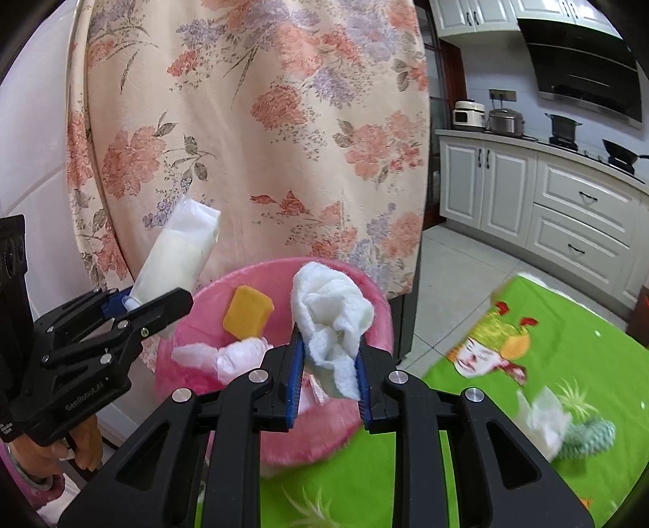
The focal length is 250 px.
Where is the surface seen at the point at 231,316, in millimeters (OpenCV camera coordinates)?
(-125, 63, 310)

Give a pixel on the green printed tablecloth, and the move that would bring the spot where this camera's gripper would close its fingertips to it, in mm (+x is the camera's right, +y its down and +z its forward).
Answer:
(527, 366), offset (228, 74, 69)

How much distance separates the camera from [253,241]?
41.0cm

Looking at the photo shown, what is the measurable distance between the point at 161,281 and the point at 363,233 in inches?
16.12

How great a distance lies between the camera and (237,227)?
1.268 ft

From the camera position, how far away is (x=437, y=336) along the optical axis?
3.325 feet

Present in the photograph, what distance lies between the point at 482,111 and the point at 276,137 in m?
1.822

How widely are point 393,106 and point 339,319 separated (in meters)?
0.489

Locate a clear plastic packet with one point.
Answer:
(175, 260)

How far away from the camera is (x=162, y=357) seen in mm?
196

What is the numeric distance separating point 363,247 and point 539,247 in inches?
56.09

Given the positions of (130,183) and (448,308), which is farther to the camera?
(448,308)

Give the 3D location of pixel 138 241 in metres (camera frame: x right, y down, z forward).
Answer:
(-0.259, -0.038, 0.272)

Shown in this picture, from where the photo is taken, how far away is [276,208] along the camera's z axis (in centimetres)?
39.5

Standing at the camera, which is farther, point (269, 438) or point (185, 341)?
point (185, 341)

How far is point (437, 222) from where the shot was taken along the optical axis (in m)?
1.948

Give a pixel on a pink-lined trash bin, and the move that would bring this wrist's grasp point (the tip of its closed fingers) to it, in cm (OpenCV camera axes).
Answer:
(260, 268), offset (-8.9, -3.7, 20.0)

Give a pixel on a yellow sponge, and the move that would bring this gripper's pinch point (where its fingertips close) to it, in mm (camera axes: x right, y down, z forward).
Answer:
[248,311], offset (-100, 18, 176)

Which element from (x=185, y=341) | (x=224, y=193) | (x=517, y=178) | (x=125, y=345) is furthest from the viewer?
(x=517, y=178)

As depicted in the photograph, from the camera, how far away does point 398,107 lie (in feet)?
1.388

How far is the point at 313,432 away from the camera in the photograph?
13.2 cm
